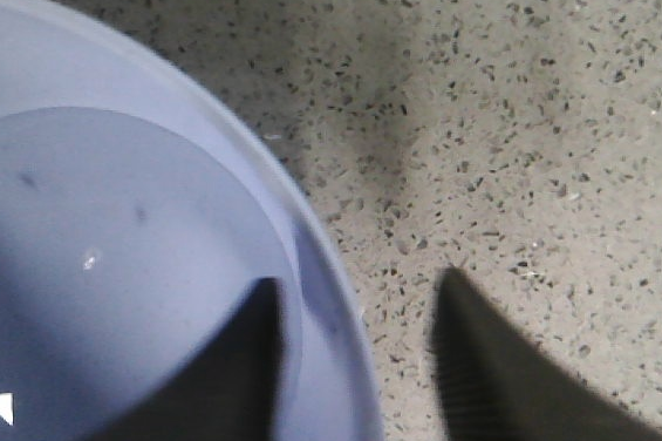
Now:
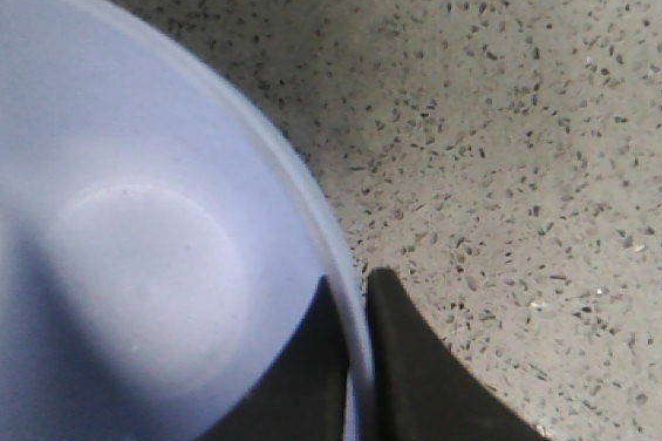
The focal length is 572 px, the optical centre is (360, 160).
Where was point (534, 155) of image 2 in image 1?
[459, 107]
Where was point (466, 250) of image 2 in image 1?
[395, 213]
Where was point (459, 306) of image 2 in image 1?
[391, 272]
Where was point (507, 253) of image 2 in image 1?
[437, 213]
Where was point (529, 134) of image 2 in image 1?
[451, 85]
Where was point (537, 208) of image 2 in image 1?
[465, 163]
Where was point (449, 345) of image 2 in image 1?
[383, 313]
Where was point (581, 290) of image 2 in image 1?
[516, 244]
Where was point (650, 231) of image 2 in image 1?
[585, 178]
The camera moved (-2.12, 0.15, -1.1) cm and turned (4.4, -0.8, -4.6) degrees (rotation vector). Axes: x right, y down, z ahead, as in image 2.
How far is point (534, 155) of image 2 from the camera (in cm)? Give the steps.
Same point in image 1: (459, 107)
Lens distortion: small
With the camera's turn undone = (459, 107) rotated by (-4.4, 0.8, 4.6) degrees = (469, 159)
Disparity in x = 469 − 534 = -65 px
Pixels from centre = 469 − 360 = 109 px
Depth = (focal length × move right − pixels from centre × move ahead) ÷ disparity = (572 × (-2.12) − 109 × (-1.1)) ÷ (-65) = (-1212.64 − (-119.9)) ÷ (-65) = -1092.74 ÷ (-65) = 16.8 cm
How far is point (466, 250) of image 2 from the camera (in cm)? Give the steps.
Same point in image 1: (395, 213)
Lens distortion: small
With the camera's turn undone = (395, 213) rotated by (-4.4, 0.8, 4.6) degrees = (397, 261)
Disparity in x = 397 − 466 = -69 px
Pixels from centre = 397 − 360 = 37 px
Depth = (focal length × move right − pixels from centre × move ahead) ÷ disparity = (572 × (-2.12) − 37 × (-1.1)) ÷ (-69) = (-1212.64 − (-40.7)) ÷ (-69) = -1171.94 ÷ (-69) = 17.0 cm
